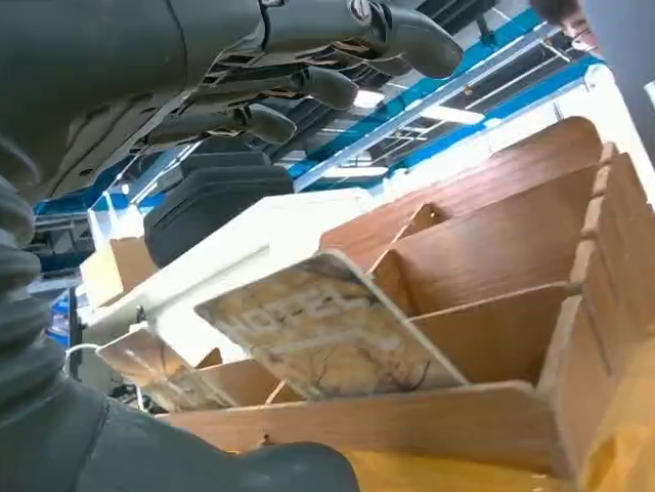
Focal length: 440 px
The card at pixel 322,332 sits 10.5 cm from the camera.
Point 622,351 has a depth from the camera of 10.6 cm.
From where the picture was taken, point 376,351 is about 10.2 cm away.
The distance from point 343,432 to the card at pixel 322,332 is 3.7 cm.
The z-distance from the camera to point 533,168 is 21.2 cm.
From where the picture was taken, point 509,172 is about 22.1 cm away.
